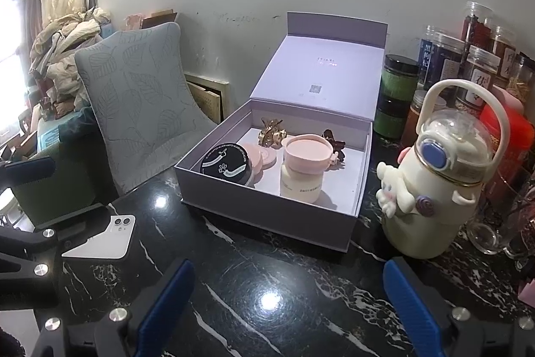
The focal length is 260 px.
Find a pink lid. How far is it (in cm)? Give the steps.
Pixel: (308, 153)
Endpoints: (285, 154), (331, 154)
Span in the image = 331 - 285 = 46 px
Physical span ~ 5.5 cm
Distance from the camera = focal length * physical span / span in the image = 260 * 5.5 / 46 = 31.1 cm
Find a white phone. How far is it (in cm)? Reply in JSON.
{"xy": [111, 244], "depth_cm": 26.1}
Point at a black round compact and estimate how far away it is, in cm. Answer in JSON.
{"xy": [226, 160], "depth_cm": 32.3}
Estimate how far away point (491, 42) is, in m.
0.325
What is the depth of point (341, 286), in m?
0.254
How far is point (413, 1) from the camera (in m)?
0.409
